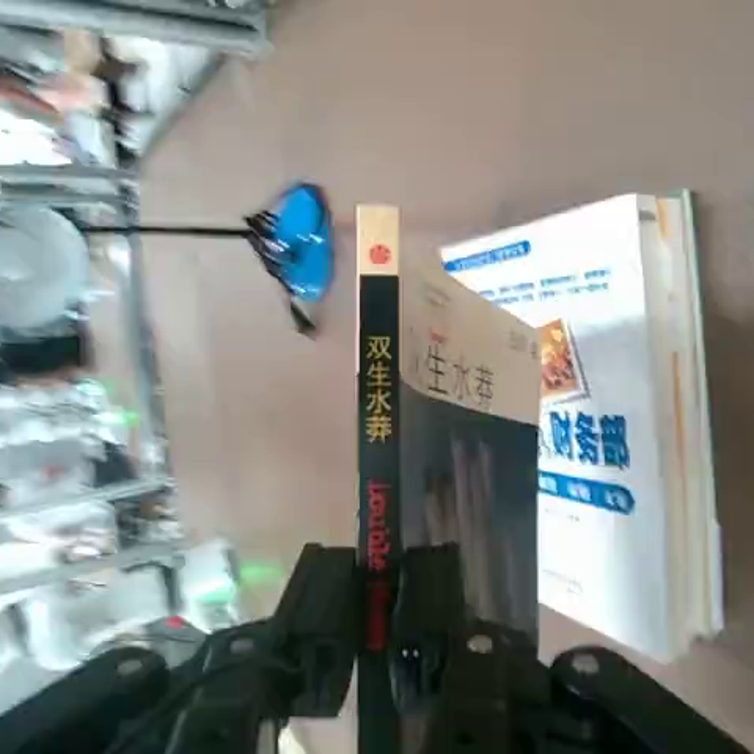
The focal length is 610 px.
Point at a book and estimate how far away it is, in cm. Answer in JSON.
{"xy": [602, 275], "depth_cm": 31.3}
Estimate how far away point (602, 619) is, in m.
0.35
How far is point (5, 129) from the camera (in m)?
3.48
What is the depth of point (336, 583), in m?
0.12
